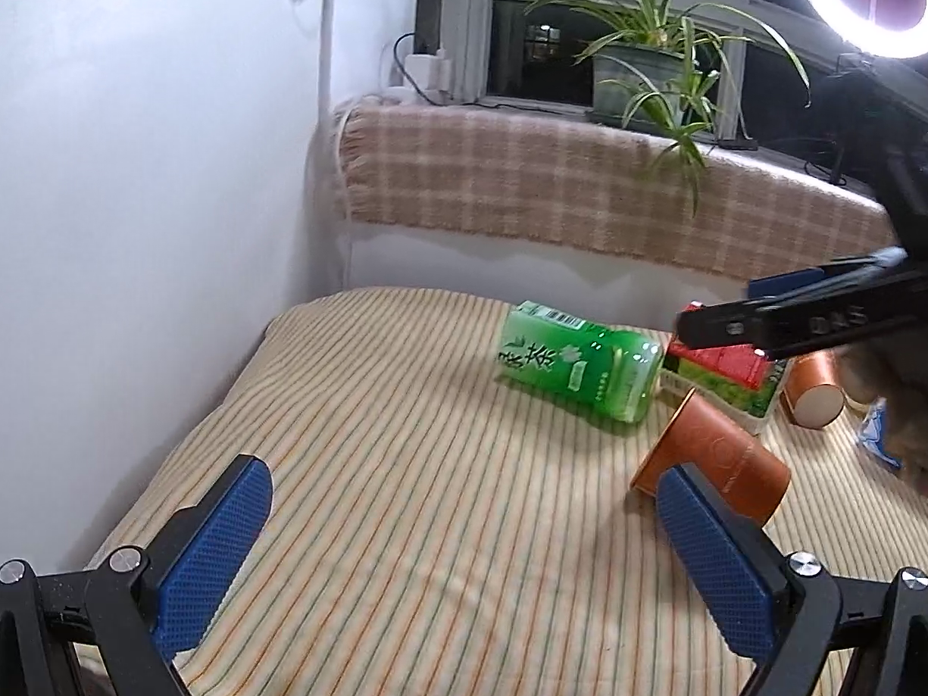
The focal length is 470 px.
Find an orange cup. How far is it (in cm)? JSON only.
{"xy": [704, 438], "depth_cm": 22.5}
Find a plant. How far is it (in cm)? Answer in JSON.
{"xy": [640, 17], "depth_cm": 47.0}
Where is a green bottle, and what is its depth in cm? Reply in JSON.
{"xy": [556, 352], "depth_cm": 32.8}
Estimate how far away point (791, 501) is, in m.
0.25
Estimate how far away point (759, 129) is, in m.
0.98
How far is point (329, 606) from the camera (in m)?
0.19
